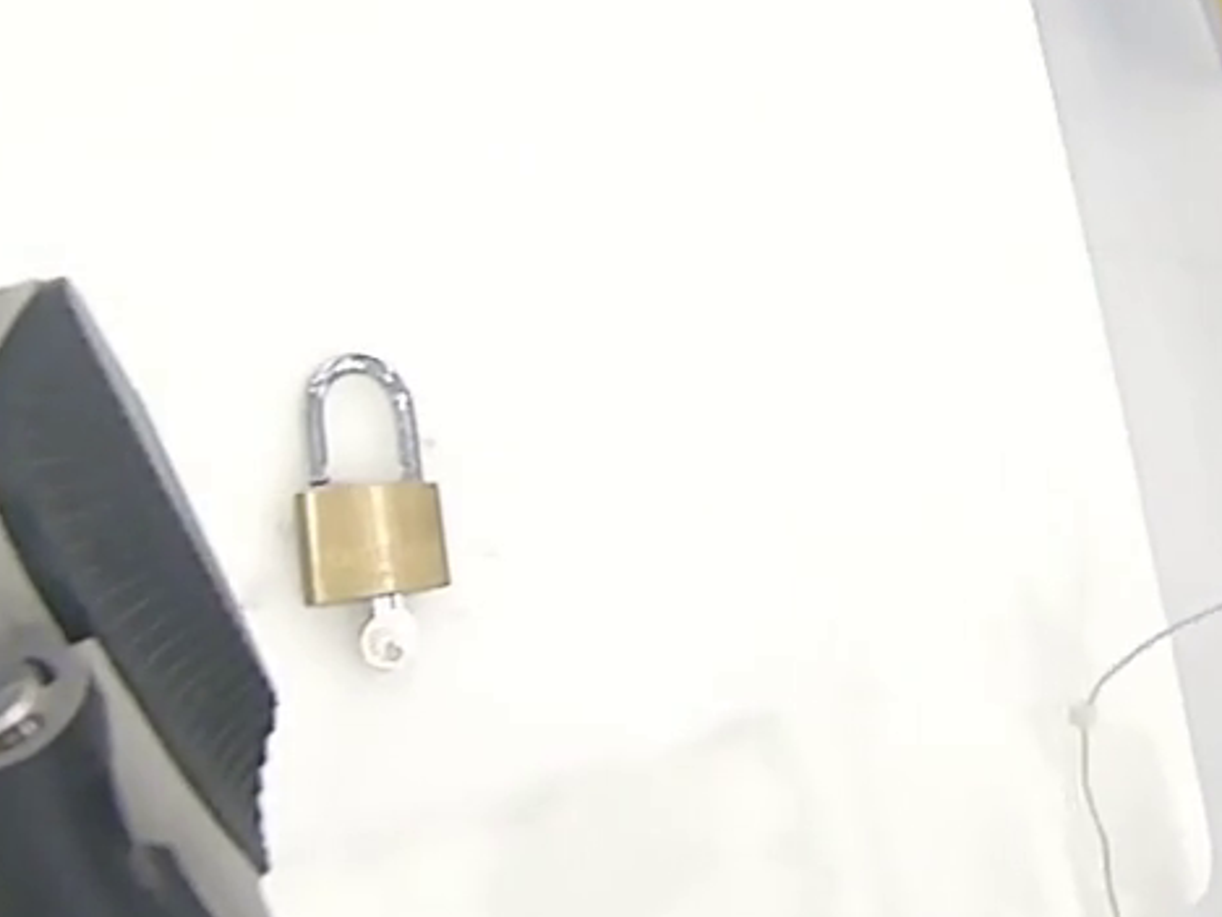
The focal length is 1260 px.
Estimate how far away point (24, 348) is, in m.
0.096
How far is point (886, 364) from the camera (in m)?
0.604
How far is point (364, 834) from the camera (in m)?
0.365
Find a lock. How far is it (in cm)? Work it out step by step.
Position in the image: (369, 531)
Opposite edges: (349, 353), (388, 667)
Apparent size = √((388 - 349)² + (667 - 353)²) = 316 px
Actual size ≈ 9.9 cm
Depth = focal length × actual size / apparent size = 1260 × 9.9 / 316 = 39.5 cm
